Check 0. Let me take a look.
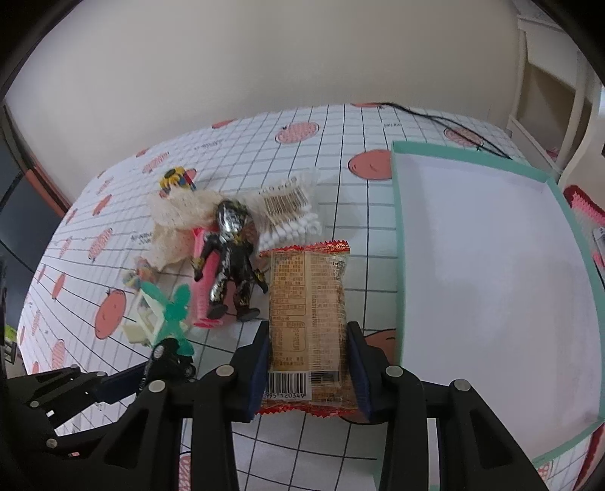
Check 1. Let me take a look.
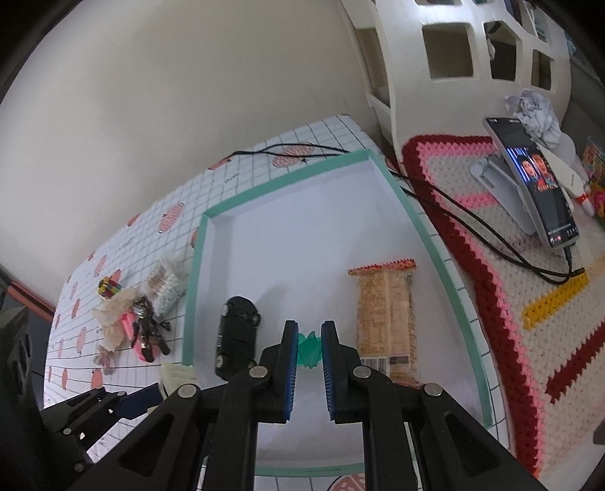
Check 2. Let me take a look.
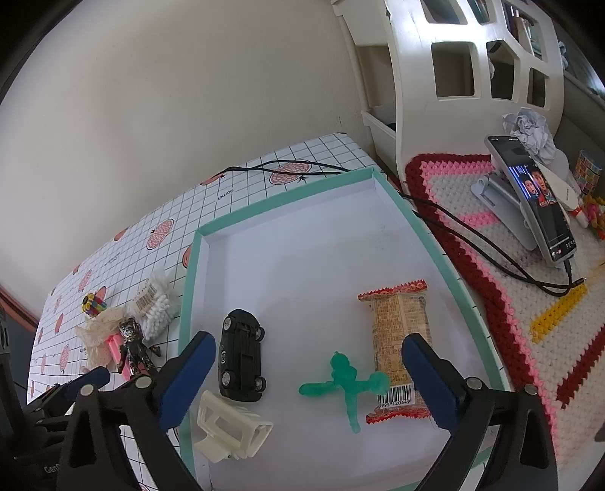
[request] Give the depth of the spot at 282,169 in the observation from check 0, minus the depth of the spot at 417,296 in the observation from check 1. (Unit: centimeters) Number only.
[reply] 9.1
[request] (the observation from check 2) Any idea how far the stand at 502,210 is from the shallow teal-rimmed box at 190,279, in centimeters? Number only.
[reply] 36.7
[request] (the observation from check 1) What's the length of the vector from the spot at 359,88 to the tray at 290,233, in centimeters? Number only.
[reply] 40.7
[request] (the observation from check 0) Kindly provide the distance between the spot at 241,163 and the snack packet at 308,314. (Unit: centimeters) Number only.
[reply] 25.9
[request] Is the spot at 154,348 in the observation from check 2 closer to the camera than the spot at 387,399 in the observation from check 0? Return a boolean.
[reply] false
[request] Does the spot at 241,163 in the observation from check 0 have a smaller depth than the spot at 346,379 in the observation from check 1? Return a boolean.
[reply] false
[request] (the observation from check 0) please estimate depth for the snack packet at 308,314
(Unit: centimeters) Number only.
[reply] 10.9
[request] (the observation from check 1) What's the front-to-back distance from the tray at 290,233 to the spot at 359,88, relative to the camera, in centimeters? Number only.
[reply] 14.3
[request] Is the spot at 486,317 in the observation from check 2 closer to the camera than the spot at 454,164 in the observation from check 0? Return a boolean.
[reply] true
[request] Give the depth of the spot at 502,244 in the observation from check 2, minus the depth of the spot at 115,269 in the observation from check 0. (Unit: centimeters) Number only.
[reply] -5.3
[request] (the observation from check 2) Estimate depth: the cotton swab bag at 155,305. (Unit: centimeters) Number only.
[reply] 21.5
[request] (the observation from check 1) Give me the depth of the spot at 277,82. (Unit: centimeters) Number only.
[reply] 37.1
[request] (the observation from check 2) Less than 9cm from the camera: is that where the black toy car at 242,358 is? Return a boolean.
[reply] false
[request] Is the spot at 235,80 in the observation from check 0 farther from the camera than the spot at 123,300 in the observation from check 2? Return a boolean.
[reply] true
